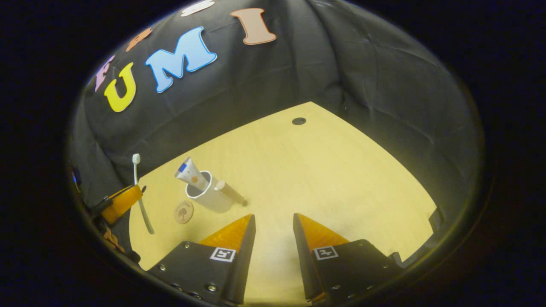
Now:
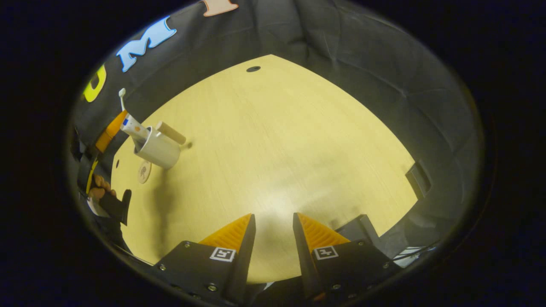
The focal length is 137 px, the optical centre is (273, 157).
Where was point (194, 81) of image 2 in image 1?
[236, 123]
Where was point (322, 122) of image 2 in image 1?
[372, 185]
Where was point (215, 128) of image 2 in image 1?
[274, 186]
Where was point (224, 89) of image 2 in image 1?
[275, 141]
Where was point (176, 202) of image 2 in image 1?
hidden
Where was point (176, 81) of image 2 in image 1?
[217, 120]
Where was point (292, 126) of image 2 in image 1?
[350, 190]
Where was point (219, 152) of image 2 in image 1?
[283, 212]
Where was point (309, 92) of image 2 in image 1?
[358, 153]
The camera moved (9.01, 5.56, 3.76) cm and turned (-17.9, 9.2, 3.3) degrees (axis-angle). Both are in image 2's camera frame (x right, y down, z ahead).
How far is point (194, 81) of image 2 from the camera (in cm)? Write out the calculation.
Match in image 1: (236, 123)
Lens distortion: too large to triangulate
Depth ≈ 50.1 cm
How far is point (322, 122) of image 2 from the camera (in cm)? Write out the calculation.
Match in image 1: (372, 185)
Lens distortion: too large to triangulate
Depth ≈ 25.9 cm
